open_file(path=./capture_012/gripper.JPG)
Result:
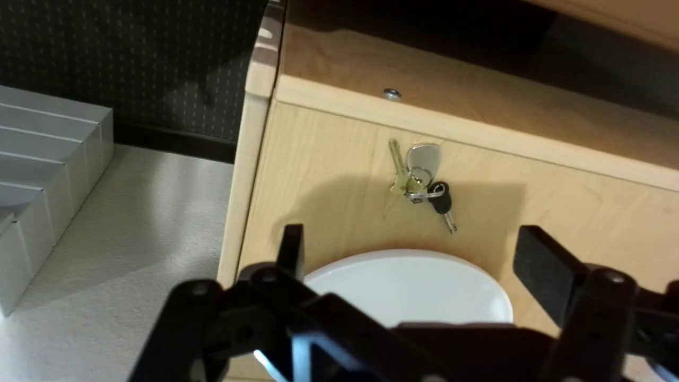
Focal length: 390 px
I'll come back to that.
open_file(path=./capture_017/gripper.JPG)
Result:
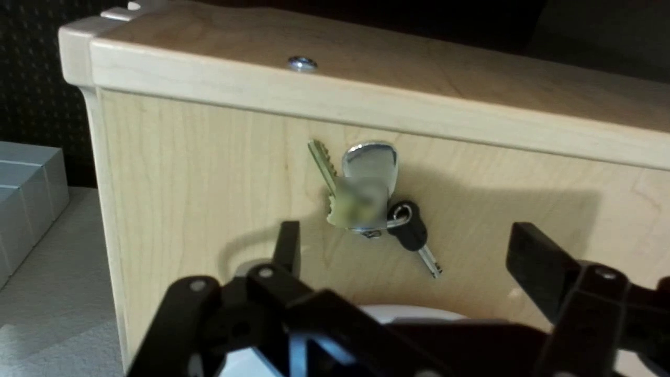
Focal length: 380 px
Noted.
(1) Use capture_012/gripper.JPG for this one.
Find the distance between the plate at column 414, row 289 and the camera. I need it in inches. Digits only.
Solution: 15
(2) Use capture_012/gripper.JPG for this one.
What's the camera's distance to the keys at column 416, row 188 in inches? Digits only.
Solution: 12
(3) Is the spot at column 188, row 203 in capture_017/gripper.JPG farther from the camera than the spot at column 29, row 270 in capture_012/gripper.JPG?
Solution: nope
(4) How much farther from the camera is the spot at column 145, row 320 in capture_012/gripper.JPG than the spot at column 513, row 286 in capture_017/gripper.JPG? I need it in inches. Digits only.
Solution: 15
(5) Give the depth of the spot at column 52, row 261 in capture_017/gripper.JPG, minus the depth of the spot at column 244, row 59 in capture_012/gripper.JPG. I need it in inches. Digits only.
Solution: -12
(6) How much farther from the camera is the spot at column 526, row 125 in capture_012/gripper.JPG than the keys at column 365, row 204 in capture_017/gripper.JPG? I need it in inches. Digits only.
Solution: 5
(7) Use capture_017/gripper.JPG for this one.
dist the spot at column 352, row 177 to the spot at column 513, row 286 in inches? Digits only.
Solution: 5
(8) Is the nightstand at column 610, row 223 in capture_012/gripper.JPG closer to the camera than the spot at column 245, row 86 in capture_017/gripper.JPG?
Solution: nope
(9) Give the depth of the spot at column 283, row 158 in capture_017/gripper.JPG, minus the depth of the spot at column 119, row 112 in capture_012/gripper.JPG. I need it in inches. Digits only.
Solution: -34
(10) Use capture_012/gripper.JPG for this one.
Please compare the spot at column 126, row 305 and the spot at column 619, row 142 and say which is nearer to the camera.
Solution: spot at column 619, row 142
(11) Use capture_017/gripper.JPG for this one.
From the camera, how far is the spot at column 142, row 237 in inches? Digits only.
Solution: 8
